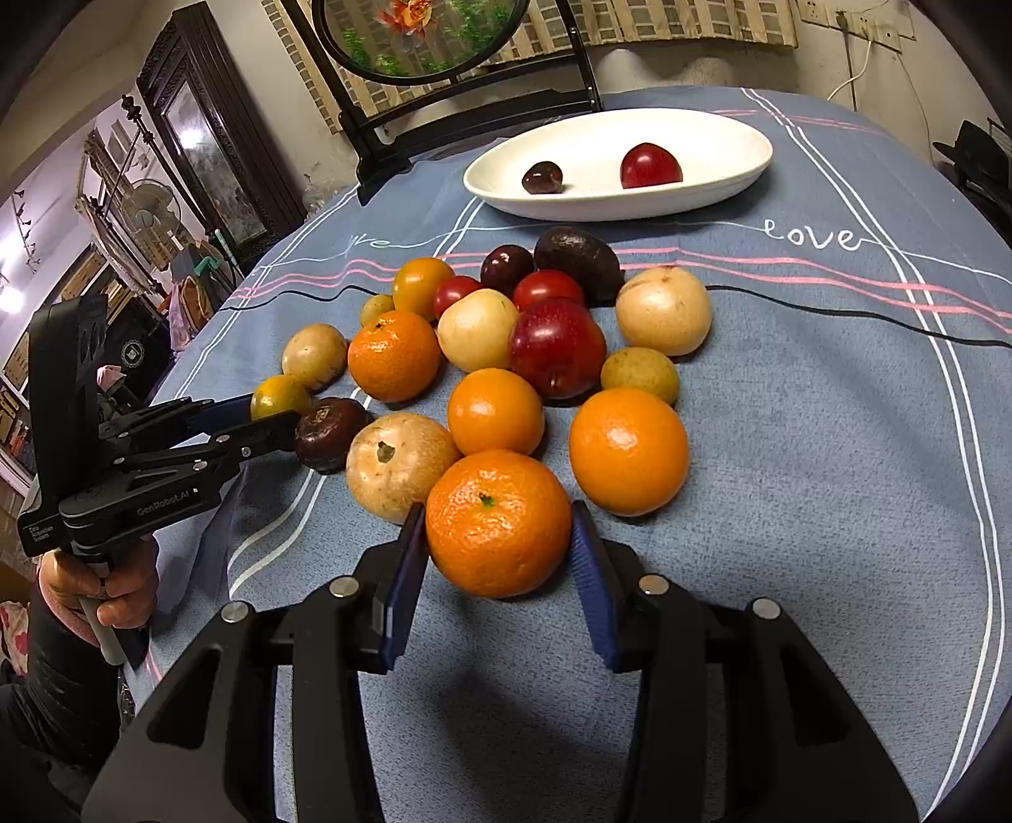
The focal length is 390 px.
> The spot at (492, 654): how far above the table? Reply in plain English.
It's 0 mm up.
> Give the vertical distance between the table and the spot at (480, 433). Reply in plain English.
It's 21 mm up.
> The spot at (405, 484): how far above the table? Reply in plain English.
It's 21 mm up.
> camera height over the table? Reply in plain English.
The camera is at 119 mm.
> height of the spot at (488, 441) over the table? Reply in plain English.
It's 20 mm up.
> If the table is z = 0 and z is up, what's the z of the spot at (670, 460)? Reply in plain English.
Its height is 24 mm.
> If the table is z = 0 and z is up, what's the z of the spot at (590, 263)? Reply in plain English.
Its height is 22 mm.
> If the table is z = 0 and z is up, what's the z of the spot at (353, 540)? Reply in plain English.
Its height is 0 mm.
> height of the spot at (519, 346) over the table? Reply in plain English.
Its height is 24 mm.
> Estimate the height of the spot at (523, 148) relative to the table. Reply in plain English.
Its height is 21 mm.
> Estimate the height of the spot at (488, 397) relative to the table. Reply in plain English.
It's 26 mm up.
